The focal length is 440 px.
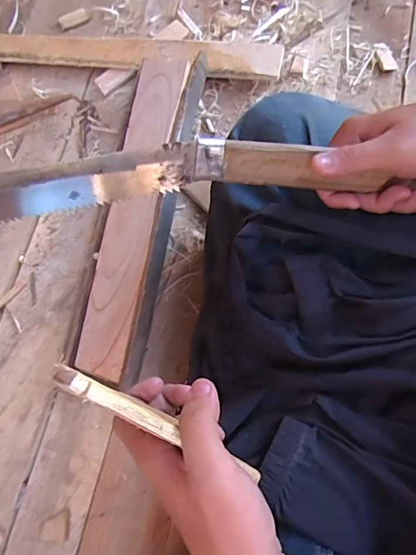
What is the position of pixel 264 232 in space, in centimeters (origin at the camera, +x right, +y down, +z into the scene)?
(4.4, -3.5, 33.8)

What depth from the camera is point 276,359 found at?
1.111 ft

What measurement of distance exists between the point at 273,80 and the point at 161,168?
0.36m

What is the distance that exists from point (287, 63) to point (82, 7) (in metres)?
0.32

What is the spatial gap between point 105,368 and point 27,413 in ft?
0.38

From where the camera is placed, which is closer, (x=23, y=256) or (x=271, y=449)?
(x=271, y=449)

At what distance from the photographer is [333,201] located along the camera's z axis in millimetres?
328

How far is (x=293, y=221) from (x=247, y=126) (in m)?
0.11

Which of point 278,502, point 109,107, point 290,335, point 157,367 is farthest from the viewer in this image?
point 109,107

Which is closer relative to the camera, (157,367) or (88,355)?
(88,355)

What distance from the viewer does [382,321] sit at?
313mm

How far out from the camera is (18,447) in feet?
1.55

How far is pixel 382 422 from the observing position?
12.33 inches

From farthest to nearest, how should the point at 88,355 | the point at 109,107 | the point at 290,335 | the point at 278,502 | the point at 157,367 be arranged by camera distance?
the point at 109,107, the point at 157,367, the point at 88,355, the point at 290,335, the point at 278,502

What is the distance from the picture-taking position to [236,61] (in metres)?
0.58

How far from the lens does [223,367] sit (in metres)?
0.38

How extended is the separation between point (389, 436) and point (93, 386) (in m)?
0.22

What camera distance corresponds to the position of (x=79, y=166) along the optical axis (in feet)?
0.97

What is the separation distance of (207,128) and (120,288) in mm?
261

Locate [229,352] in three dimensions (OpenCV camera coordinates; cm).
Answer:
(1.9, 6.4, 37.2)

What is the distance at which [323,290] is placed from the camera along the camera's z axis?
0.34 m

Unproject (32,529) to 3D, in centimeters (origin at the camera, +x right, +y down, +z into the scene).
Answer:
(-18.0, 25.8, 44.8)
